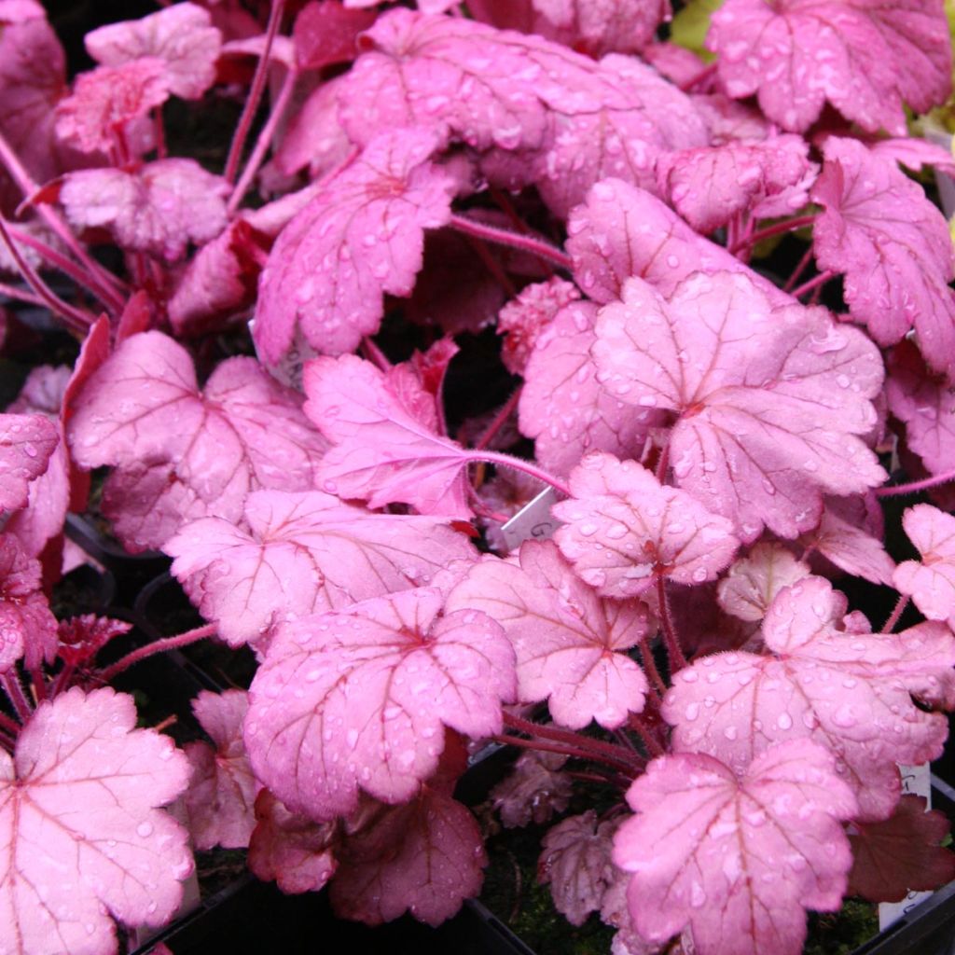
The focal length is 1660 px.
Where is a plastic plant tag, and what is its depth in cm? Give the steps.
Location: (911, 899)
Edge pixels: (882, 931), (920, 763)
Apparent span = √((920 − 882)² + (931 − 763)²) = 172 px
Real span ≈ 5.7 cm
Distance from the camera = focal length × real span / apparent span = 1660 × 5.7 / 172 = 55.0 cm
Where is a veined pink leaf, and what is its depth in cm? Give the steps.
Location: (304, 560)
Edge pixels: (174, 574), (467, 540)
Apparent span = √((467 − 174)² + (574 − 540)²) = 295 px
Real span ≈ 9.8 cm
Distance from the camera = focal length × real span / apparent span = 1660 × 9.8 / 295 = 55.1 cm
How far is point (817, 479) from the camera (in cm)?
53.8
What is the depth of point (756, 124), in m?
0.741
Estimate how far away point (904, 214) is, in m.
0.632
